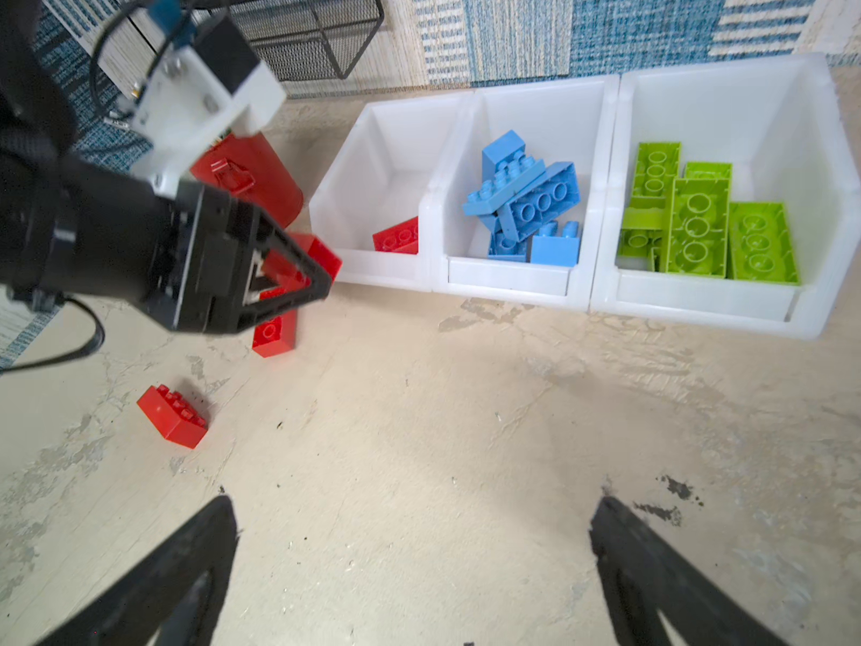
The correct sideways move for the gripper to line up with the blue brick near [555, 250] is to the right.
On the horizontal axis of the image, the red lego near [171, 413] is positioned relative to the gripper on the left.
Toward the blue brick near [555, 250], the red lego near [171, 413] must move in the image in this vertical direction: up.
